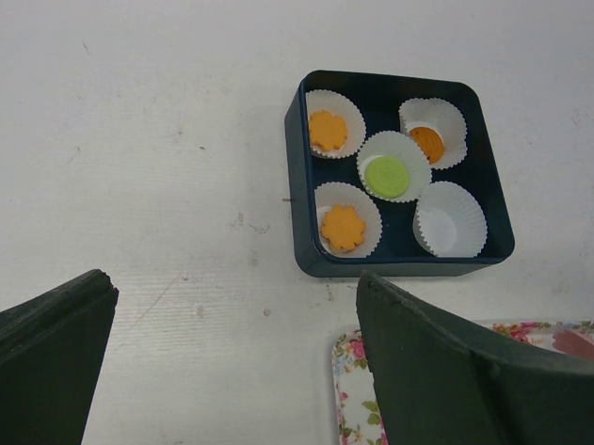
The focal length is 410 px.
Query: how far and which way, in camera directions (left/right, up/down, forward/back), is the dark blue box at pixel column 376, row 91 from the green round at pixel column 384, row 173?
(1) left 0.8 centimeters; up 8.3 centimeters; forward 0.1 centimeters (2) left 0.8 centimeters; down 8.3 centimeters; forward 0.1 centimeters
Result: 1
Query: Determine whether the tray at pixel column 360, row 423 must be displaced right or left in the image frame to align with the gripper.
(1) right (2) left
Result: 2
Query: Compared to the tray at pixel column 360, row 423, is the green round down or up on screen?
(1) up (2) down
Result: 1
